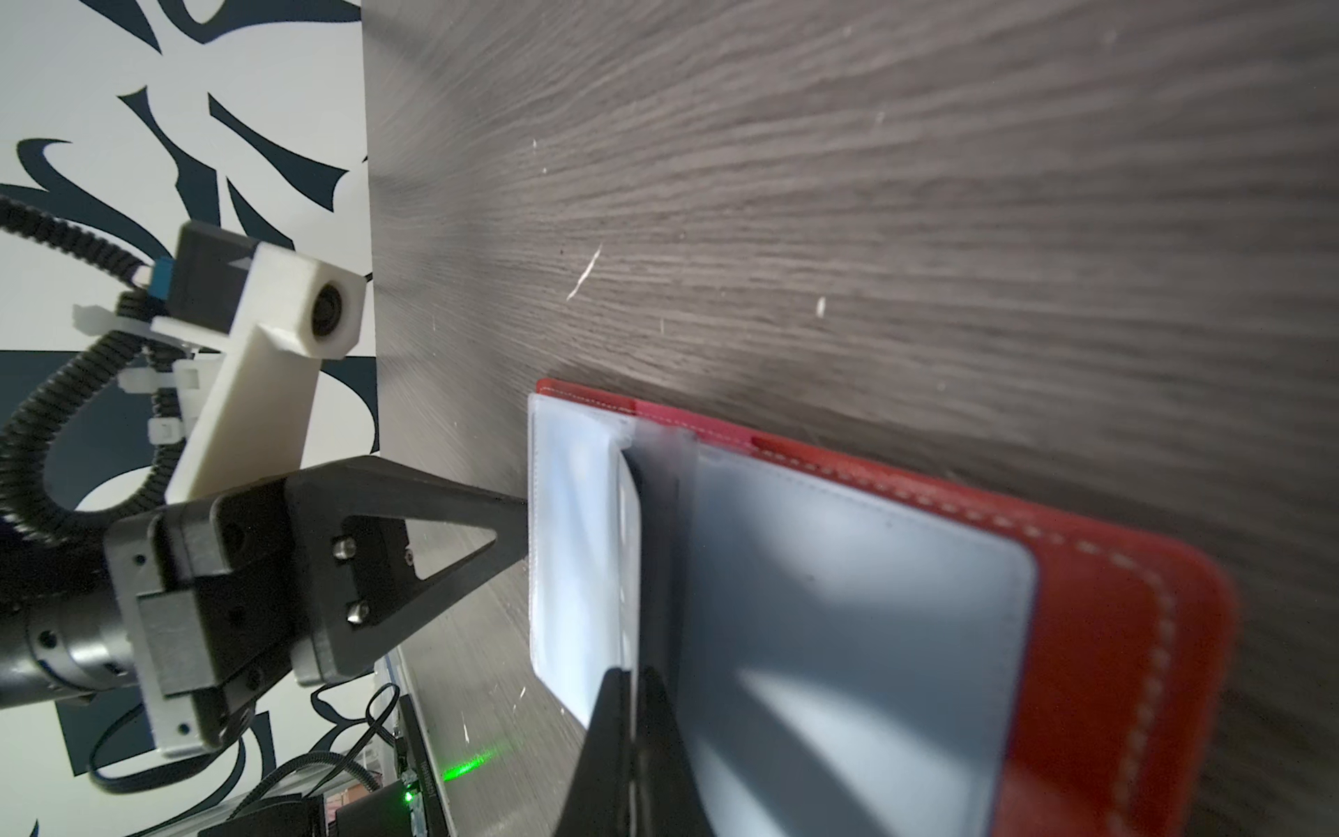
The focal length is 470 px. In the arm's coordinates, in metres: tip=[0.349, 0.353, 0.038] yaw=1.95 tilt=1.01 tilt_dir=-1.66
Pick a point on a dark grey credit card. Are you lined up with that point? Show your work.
Dark grey credit card: pixel (653, 566)
Where the gripper would land if lowered vertically: (704, 666)
Error right in the picture ≈ -0.015 m
Error up in the picture ≈ 0.017 m
Picture right, in the arm's axes = (cos(yaw), sin(yaw)) = (cos(1.95), sin(1.95)) = (-0.370, 0.929)
Picture up, in the arm's axes = (-sin(yaw), cos(yaw)) = (-0.929, -0.370)
Move = error right × picture right + error up × picture up = -0.015 × (-0.370, 0.929) + 0.017 × (-0.929, -0.370) = (-0.010, -0.020) m
Target = tip + move = (0.349, 0.353) + (-0.010, -0.020) = (0.339, 0.333) m
Distance to move = √((-0.010)² + (-0.020)²) = 0.022 m
Lined up (within 0.02 m)? 0.022 ≥ 0.02, so no
